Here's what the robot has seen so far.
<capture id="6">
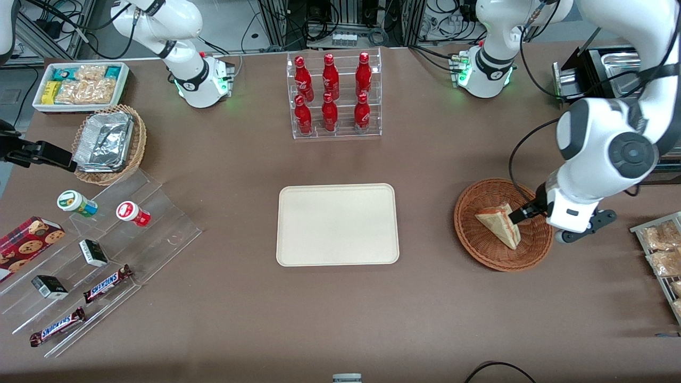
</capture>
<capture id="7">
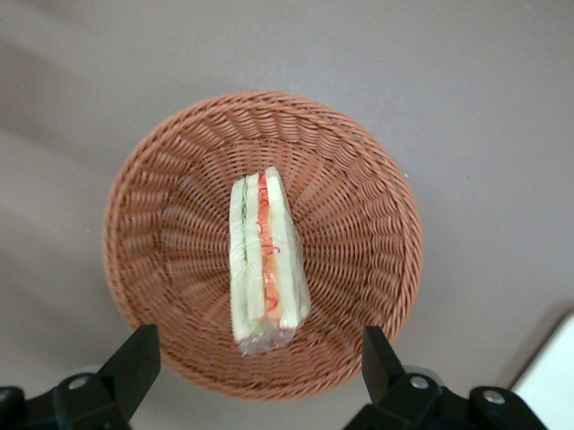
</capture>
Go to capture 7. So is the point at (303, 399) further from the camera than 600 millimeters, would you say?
No
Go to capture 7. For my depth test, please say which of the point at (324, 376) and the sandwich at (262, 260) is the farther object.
The point at (324, 376)
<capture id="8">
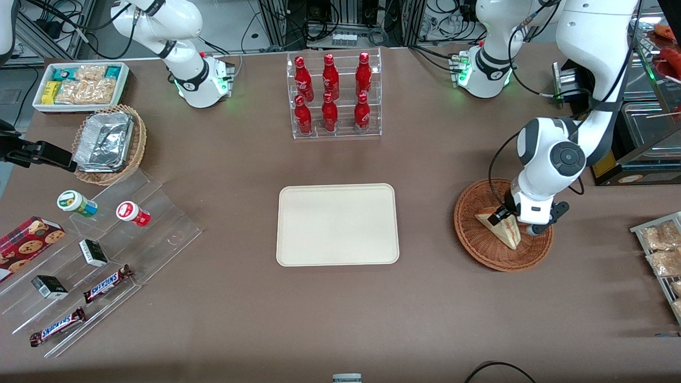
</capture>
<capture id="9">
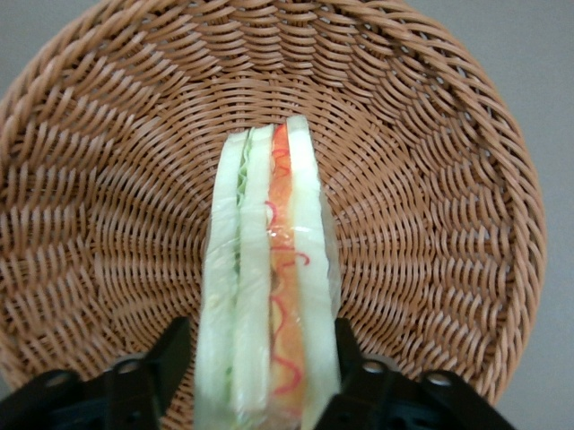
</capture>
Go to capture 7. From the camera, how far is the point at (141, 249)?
346 millimeters
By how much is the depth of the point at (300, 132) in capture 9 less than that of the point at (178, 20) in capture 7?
160 millimeters
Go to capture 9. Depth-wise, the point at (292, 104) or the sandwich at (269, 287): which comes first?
The sandwich at (269, 287)
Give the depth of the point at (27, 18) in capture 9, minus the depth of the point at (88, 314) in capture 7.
-185 millimeters
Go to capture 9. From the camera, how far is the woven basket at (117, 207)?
215 millimeters
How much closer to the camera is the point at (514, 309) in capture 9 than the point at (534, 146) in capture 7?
161 millimeters
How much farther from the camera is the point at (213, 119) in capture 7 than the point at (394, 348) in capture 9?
75 millimeters
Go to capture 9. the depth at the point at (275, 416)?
110 millimeters
